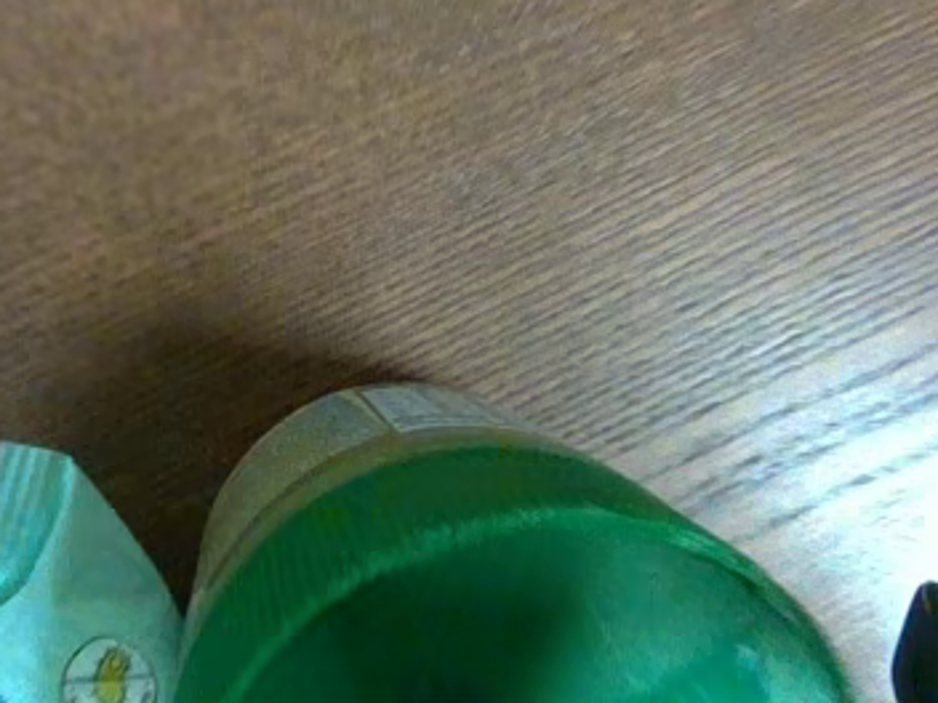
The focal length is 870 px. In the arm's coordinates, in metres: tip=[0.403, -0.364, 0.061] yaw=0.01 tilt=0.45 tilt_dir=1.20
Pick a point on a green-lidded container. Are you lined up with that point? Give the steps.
Green-lidded container: at (494, 653)
Going straight down, the gripper lands at: (408, 656)
Error right in the picture ≈ 0.004 m
Error up in the picture ≈ 0.007 m
Picture right, in the arm's axes = (cos(yaw), sin(yaw)) = (cos(0.01), sin(0.01)) = (1.000, 0.010)
Picture up, in the arm's axes = (-sin(yaw), cos(yaw)) = (-0.010, 1.000)
Move = error right × picture right + error up × picture up = 0.004 × (1.000, 0.010) + 0.007 × (-0.010, 1.000) = (0.004, 0.007) m
Goal = tip + move = (0.403, -0.364) + (0.004, 0.007) = (0.407, -0.357) m
Distance to move = √(0.004² + 0.007²) = 0.008 m
Lined up (within 0.02 m)? 0.008 < 0.02, so yes
